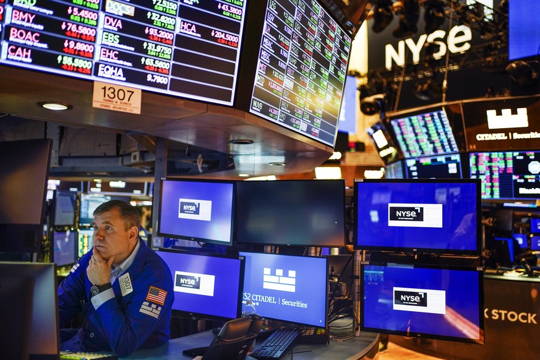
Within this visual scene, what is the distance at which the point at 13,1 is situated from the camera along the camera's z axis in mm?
1676

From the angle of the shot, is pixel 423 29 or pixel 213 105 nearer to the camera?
pixel 213 105

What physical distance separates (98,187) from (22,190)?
7.21 metres

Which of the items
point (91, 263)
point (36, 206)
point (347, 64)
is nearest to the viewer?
point (36, 206)

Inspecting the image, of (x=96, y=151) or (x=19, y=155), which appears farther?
(x=96, y=151)

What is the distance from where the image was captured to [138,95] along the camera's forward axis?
1950 mm

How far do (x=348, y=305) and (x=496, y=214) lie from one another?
9.63ft

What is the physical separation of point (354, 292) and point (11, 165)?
193 centimetres

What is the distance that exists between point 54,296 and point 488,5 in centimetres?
811

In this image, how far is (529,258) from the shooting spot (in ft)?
14.8

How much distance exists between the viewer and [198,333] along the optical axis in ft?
8.24

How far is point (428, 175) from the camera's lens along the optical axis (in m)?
5.62

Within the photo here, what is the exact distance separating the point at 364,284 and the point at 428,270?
0.33 m

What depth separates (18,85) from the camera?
1763mm

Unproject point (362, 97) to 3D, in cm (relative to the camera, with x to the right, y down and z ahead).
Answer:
(190, -169, 934)

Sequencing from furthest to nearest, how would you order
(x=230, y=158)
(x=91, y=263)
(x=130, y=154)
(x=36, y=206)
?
(x=130, y=154), (x=230, y=158), (x=91, y=263), (x=36, y=206)

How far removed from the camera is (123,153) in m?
4.46

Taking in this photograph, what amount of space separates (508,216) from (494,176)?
0.46 metres

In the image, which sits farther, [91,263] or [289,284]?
[289,284]

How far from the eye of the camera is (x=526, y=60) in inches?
258

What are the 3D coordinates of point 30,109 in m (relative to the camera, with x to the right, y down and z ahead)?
(-1.13, -0.33, 2.15)

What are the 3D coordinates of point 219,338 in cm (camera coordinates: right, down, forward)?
(-19, 58, 167)

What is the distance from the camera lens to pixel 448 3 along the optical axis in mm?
7074
